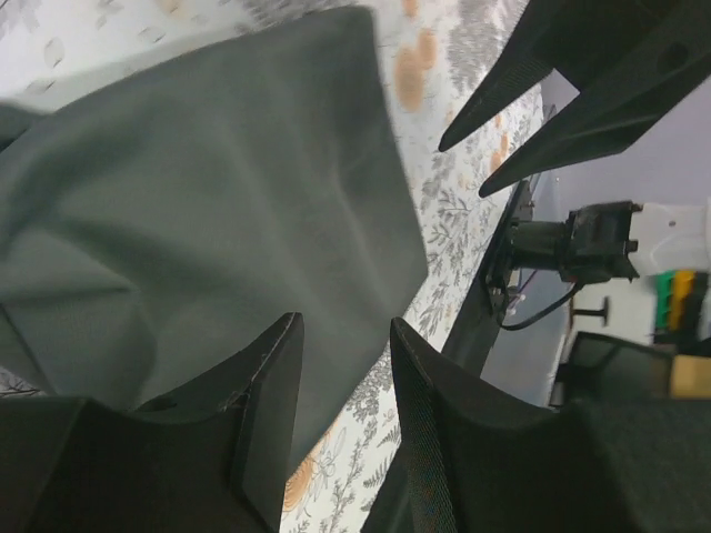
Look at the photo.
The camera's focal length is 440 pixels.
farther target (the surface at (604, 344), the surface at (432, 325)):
the surface at (604, 344)
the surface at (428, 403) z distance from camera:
3.0 in
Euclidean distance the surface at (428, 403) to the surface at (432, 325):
13.3 in
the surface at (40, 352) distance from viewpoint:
5.3 in
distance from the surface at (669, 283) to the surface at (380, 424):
133.7 in
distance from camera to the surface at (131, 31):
6.4 in
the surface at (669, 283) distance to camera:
116.0 in
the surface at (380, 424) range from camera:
13.5 in
